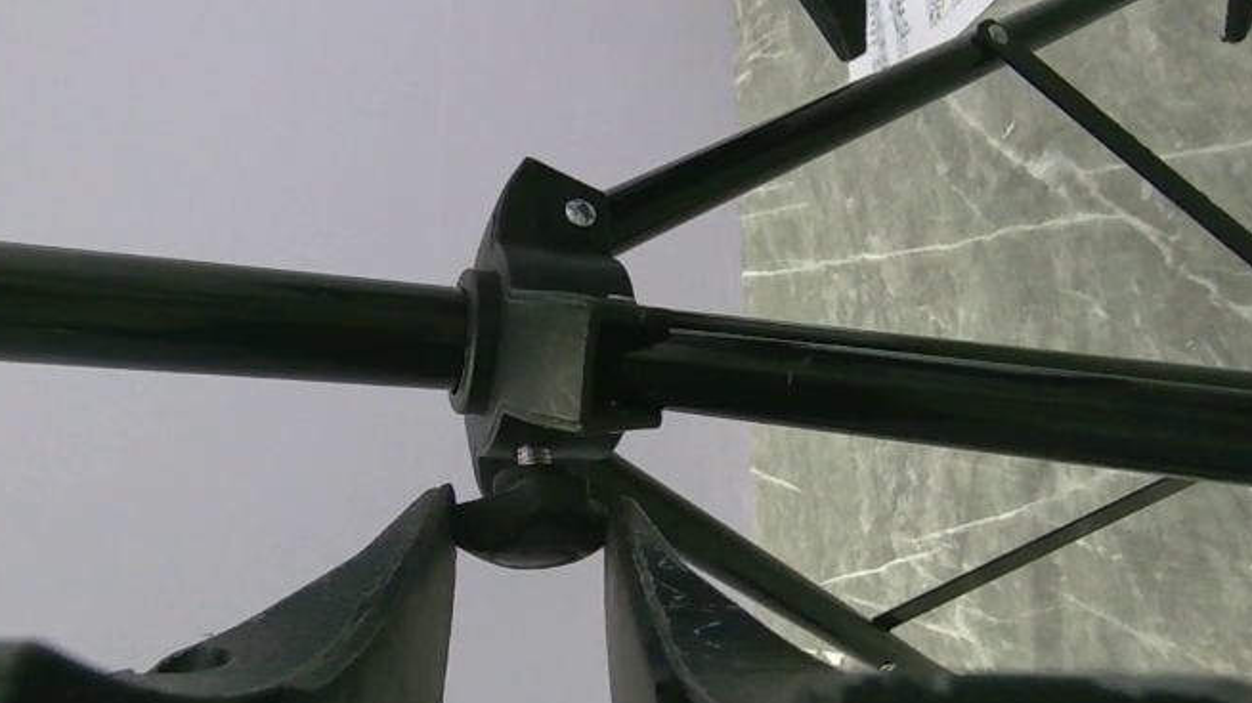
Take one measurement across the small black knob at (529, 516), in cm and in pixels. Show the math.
Real span ≈ 1.7 cm
Opposite edges: (529, 467), (529, 568)
Span in the image = 568 − 467 = 101 px
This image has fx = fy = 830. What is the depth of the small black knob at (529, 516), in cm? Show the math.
Distance = focal length × real span / span in the image = 830 × 1.7 / 101 = 14.0 cm
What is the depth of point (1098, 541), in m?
0.338
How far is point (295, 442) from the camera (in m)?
0.533
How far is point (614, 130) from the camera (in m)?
0.633
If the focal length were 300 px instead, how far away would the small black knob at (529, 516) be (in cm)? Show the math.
Distance = focal length × real span / span in the image = 300 × 1.7 / 101 = 5.0 cm
